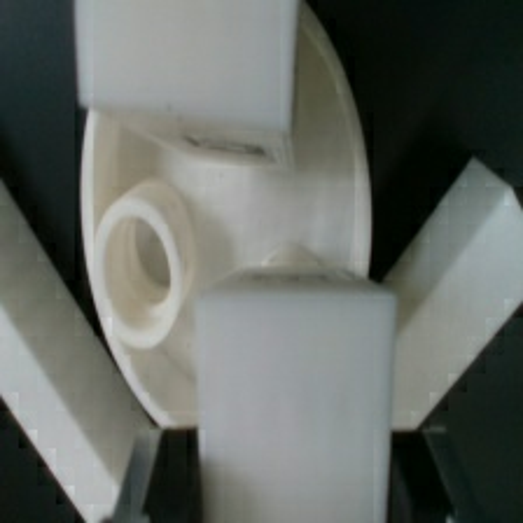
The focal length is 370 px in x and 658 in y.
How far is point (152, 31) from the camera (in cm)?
6.4
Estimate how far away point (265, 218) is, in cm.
14.8
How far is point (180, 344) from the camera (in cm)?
15.7
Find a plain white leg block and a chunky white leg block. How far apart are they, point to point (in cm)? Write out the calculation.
Plain white leg block: at (461, 279), depth ≈ 11.6 cm
Chunky white leg block: at (295, 379), depth ≈ 7.0 cm
Gap in the image plane ≈ 5.7 cm
Depth gap = 11.6 - 7.0 = 4.6 cm
Straight-line distance = sqrt(gap in the image plane^2 + depth gap^2) = sqrt(5.7^2 + 4.6^2) = 7.3 cm
